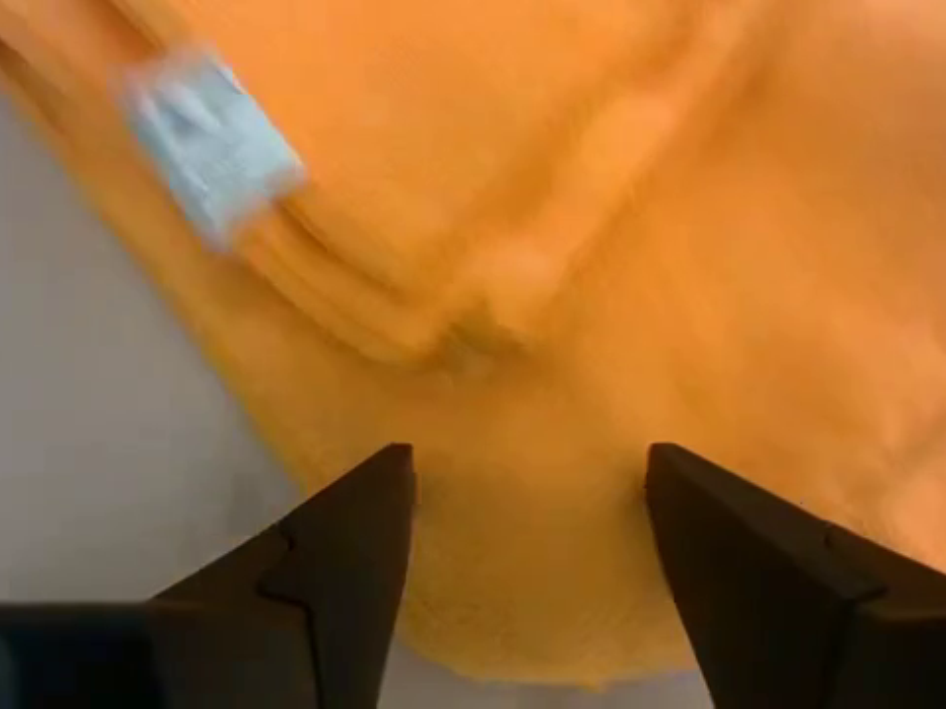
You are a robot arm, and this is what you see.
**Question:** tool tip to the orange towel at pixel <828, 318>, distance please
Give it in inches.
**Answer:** 2.4

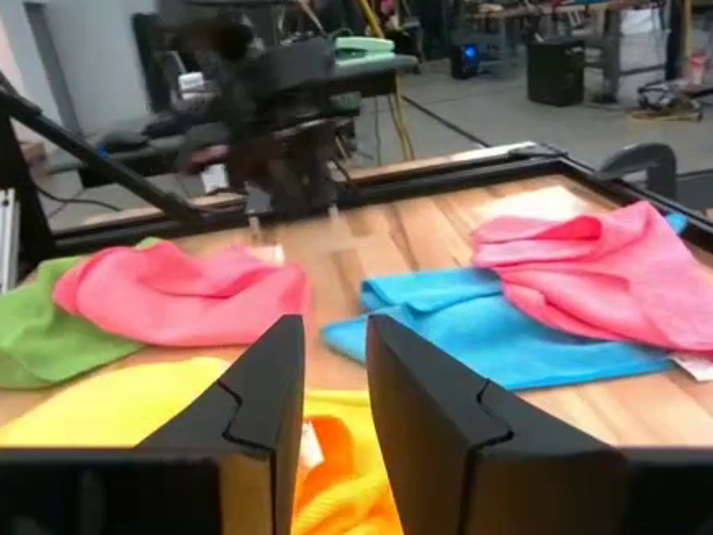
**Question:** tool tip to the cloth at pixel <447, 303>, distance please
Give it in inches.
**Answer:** 12.8

